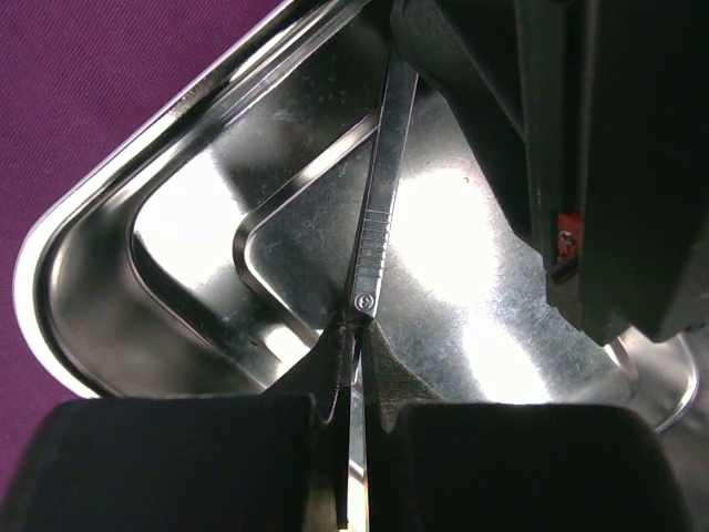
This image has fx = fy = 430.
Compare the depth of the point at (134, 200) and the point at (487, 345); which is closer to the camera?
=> The point at (134, 200)
